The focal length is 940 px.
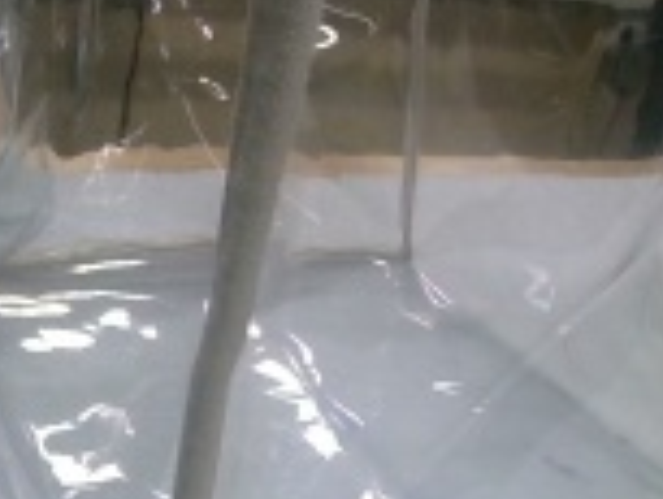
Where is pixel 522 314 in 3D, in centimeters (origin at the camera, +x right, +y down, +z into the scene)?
(8.0, 2.8, 39.9)

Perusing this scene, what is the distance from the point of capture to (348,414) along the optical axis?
0.292 meters

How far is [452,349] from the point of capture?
352 mm

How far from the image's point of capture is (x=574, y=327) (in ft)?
1.302

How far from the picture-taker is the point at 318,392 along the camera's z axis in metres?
0.301

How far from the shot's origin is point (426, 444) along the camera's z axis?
0.285 meters

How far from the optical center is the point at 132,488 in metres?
0.237

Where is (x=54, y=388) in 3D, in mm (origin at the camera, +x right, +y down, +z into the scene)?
(-82, 41, 272)

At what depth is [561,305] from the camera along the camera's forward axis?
41.9 cm

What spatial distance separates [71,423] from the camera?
0.257 metres

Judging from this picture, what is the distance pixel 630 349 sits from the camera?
0.389m
